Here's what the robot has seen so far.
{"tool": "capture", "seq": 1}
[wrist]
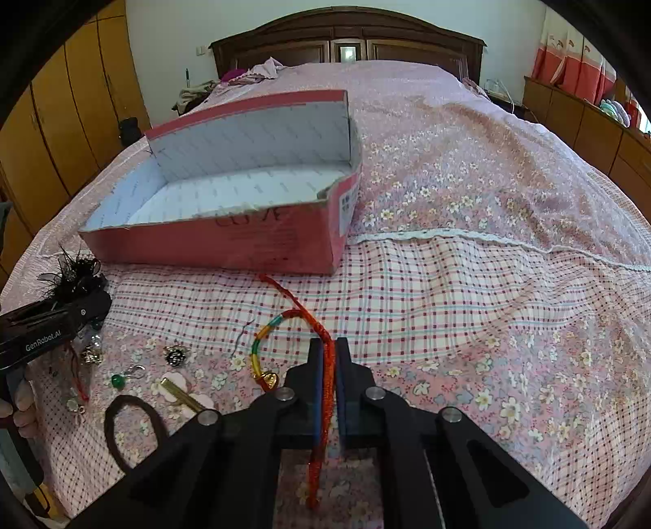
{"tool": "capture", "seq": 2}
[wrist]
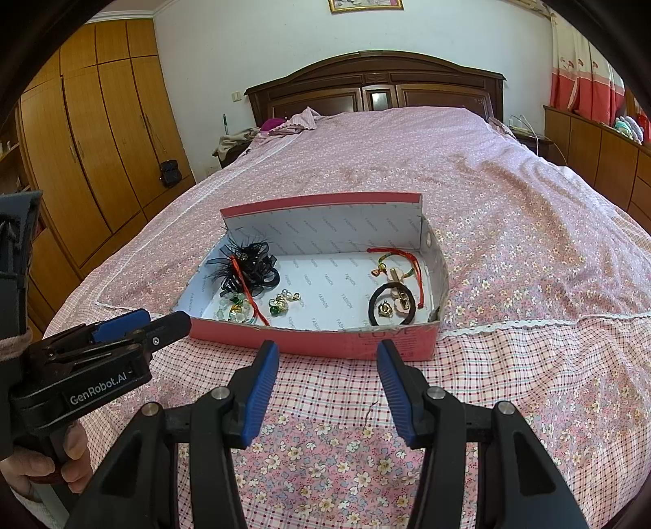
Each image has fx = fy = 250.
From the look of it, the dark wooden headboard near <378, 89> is 1.38 meters from the camera.
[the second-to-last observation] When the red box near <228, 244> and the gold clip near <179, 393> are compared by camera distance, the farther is the red box.
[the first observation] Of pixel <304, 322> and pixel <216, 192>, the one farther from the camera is pixel <216, 192>.
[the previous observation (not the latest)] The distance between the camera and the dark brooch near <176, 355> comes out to 0.12 meters.
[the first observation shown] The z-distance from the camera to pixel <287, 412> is 0.07 meters.
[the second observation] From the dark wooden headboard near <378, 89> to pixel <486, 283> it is 1.81 meters.
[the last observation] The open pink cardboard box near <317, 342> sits 0.20 meters from the camera.
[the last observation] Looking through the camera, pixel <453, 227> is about 0.32 meters away.
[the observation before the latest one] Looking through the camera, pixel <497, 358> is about 0.09 meters away.
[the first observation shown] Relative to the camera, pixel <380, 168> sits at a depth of 0.24 meters.
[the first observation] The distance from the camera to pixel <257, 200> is 0.21 meters.
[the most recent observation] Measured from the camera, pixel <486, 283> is 0.24 meters away.
